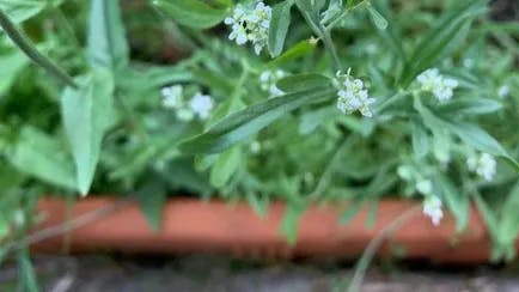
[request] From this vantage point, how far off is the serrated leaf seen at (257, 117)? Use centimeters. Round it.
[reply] Approximately 52 cm.
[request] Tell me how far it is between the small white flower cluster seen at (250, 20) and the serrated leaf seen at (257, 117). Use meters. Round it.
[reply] Approximately 0.05 m.
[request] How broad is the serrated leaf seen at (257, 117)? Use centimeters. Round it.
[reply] Approximately 1 cm.
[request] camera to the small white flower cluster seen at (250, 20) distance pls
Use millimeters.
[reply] Approximately 474 mm.
